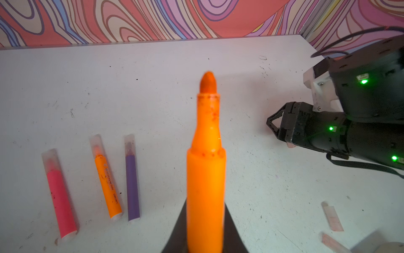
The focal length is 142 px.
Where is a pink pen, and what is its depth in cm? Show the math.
Location: (58, 197)
Edge pixels: (48, 150), (70, 238)
Size in the image = √((70 − 48)² + (238 − 150)²) = 91 px
Physical size ≈ 13.4 cm
Distance = focal length × physical size ÷ size in the image = 142 × 13.4 ÷ 91 = 20.9 cm
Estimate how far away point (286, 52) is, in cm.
51.6
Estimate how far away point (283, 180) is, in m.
0.28
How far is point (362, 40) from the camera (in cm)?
48.4
